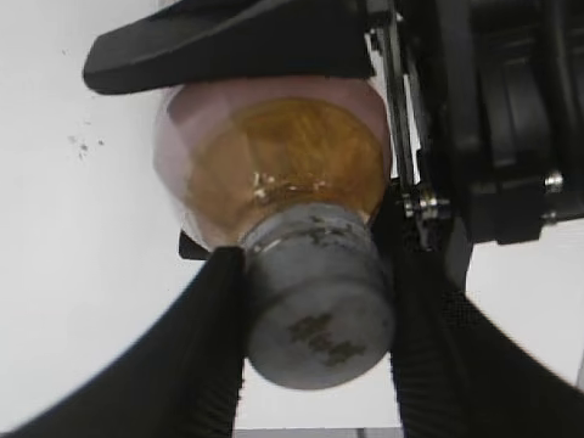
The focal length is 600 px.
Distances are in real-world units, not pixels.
What's the distance between the point at (x=333, y=223) and the point at (x=29, y=108)? -> 25.3 cm.
Where along the depth axis is the point at (x=29, y=108), counting from the camera? -> 31.6 cm.
Is it the case that the point at (x=40, y=85) lies farther from the camera than the point at (x=192, y=299)? True or false? -> True.
From where the camera stands, is the point at (x=333, y=223) or the point at (x=434, y=396) closer? -> The point at (x=434, y=396).
distance camera the point at (x=552, y=271) -> 44.5 cm.
The point at (x=321, y=80) — depth? -> 14.4 cm.
Distance of the point at (x=552, y=271) relative to the point at (x=434, y=396)? -> 40.3 cm.
What's the as-the-crow-flies distance from the point at (x=192, y=299) to the point at (x=321, y=80)? -> 7.0 cm.
